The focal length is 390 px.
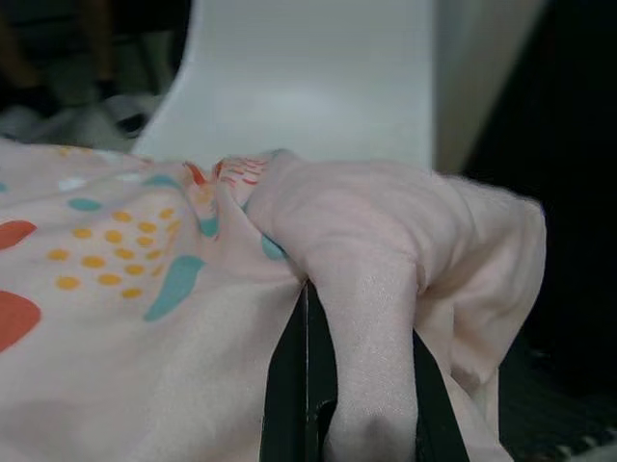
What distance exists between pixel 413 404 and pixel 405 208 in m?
0.054

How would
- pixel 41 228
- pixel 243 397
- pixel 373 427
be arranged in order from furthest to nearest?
pixel 41 228, pixel 243 397, pixel 373 427

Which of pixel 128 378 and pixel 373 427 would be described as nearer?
pixel 373 427

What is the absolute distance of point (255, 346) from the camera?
0.101 m

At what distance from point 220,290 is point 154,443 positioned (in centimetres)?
4.2

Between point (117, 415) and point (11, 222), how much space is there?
8.5cm

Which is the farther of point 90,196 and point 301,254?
point 90,196

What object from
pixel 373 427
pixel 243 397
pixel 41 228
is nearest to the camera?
pixel 373 427

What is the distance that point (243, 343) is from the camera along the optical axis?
3.93 inches

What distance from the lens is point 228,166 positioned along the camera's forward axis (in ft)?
0.583

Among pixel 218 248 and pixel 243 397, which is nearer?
pixel 243 397

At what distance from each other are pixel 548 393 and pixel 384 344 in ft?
3.070

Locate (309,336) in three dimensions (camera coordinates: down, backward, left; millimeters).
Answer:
(20, -72, 0)

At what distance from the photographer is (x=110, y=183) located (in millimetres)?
170

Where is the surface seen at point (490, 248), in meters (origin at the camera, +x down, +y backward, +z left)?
(0.008, -0.141, -0.066)

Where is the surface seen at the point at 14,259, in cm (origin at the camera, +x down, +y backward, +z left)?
(1.0, -12.0, 9.0)

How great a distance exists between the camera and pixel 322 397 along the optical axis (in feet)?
0.212

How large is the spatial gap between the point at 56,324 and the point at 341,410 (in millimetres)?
85

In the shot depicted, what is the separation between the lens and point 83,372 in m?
0.098

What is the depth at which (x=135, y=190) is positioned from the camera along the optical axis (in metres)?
0.165

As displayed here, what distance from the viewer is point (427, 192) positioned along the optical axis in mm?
117

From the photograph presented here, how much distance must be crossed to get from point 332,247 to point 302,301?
15 millimetres

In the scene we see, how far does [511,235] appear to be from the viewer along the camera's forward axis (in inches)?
5.60
